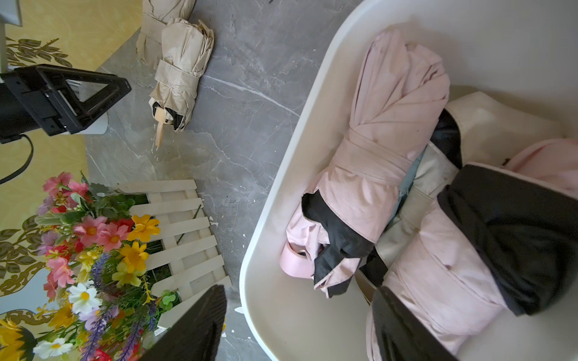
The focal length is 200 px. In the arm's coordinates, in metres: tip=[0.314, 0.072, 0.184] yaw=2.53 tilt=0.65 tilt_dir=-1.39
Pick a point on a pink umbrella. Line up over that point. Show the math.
Pink umbrella: at (338, 222)
Where the gripper would land: (336, 254)
Error right in the picture ≈ 0.002 m
Error up in the picture ≈ 0.023 m
Picture right, in the arm's axes = (cos(yaw), sin(yaw)) = (cos(2.53), sin(2.53)) = (-0.819, 0.574)
Picture up, in the arm's axes = (-sin(yaw), cos(yaw)) = (-0.574, -0.819)
Move = error right × picture right + error up × picture up = 0.002 × (-0.819, 0.574) + 0.023 × (-0.574, -0.819) = (-0.015, -0.018) m
New position = tip + move = (0.314, 0.072) + (-0.015, -0.018) = (0.299, 0.054) m
Distance to move = √((-0.015)² + (-0.018)²) = 0.023 m
Lined up before the move (within 0.02 m)? 0.023 ≥ 0.02, so no
